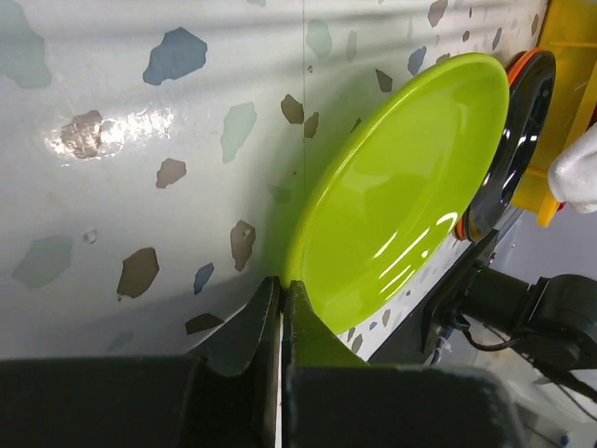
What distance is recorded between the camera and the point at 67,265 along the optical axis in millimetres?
90

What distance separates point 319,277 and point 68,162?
12.0 cm

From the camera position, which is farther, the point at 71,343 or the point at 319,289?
the point at 319,289

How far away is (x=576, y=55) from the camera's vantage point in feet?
1.050

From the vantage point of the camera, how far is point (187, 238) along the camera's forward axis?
0.379 ft

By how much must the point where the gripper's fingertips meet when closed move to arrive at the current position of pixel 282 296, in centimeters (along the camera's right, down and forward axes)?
(0.0, 0.0, -1.9)

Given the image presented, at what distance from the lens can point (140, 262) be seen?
0.106 metres

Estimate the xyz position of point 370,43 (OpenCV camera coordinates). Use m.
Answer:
(0.028, -0.077, 0.151)

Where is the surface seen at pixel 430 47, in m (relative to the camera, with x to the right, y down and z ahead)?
(0.067, -0.095, 0.191)

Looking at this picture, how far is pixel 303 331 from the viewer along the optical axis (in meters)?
0.090

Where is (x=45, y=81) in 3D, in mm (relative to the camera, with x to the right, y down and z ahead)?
(-54, -30, 74)

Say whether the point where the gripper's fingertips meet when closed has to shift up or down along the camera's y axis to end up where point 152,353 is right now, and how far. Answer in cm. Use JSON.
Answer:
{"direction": "down", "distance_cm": 1.8}

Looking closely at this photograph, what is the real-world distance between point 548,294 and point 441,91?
30.1cm

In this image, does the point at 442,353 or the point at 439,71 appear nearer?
the point at 439,71

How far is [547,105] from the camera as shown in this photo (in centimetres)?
30.9

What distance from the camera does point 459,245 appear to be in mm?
389

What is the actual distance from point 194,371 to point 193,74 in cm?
8.5

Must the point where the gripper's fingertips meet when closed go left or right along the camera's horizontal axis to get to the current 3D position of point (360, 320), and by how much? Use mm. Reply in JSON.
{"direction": "right", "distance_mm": 41}

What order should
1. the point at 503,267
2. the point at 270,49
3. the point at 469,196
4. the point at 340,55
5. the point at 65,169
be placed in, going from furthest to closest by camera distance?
the point at 503,267 > the point at 469,196 > the point at 340,55 > the point at 270,49 > the point at 65,169

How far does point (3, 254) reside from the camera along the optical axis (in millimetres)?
79

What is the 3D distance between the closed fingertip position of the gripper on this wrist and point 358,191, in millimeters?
61

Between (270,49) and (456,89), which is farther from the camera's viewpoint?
(456,89)

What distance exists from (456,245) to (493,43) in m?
0.195

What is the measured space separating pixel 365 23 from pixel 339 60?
0.020 meters

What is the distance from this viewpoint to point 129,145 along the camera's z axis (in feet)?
0.300

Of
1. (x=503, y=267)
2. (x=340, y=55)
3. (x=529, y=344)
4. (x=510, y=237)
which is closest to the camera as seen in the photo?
(x=340, y=55)
